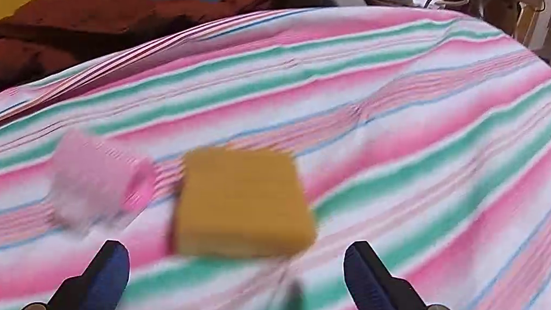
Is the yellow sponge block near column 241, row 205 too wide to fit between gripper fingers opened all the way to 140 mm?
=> No.
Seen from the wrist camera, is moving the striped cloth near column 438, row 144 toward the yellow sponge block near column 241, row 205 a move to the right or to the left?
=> Left.
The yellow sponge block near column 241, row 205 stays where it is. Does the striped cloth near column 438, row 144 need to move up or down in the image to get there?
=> Down.
